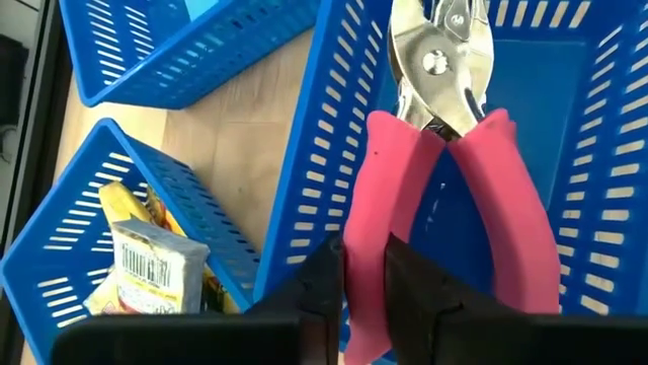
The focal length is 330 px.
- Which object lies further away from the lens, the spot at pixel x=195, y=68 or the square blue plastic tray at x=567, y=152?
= spot at pixel x=195, y=68
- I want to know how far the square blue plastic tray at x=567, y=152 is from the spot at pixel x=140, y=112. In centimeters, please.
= 25.9
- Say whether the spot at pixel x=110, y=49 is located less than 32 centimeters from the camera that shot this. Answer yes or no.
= yes
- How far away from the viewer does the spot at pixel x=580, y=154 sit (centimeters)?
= 12.6
